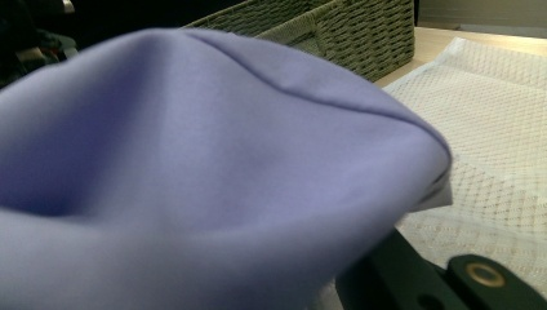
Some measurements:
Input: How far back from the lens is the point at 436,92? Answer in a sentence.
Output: The distance from the camera to the point at 436,92 is 320 millimeters.
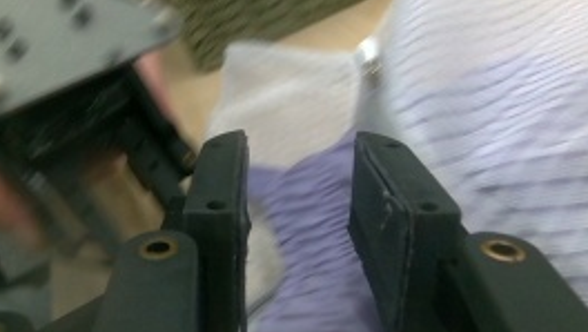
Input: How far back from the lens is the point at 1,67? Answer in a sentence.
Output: The distance from the camera to the point at 1,67 is 123 millimeters.
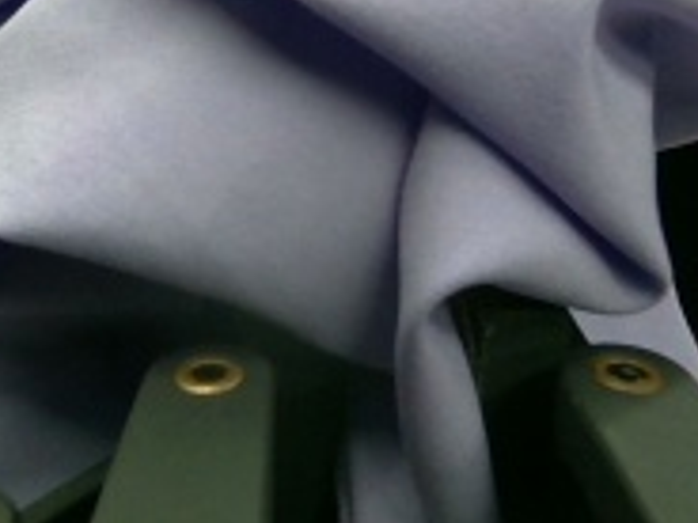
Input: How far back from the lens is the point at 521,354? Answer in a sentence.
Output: The distance from the camera to the point at 521,354 is 79 millimeters.
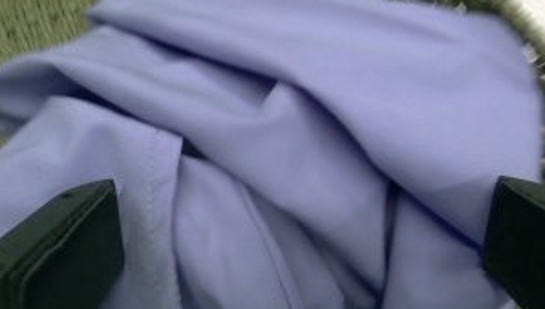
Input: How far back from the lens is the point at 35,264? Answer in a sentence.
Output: The distance from the camera to the point at 35,264 is 59 millimeters.
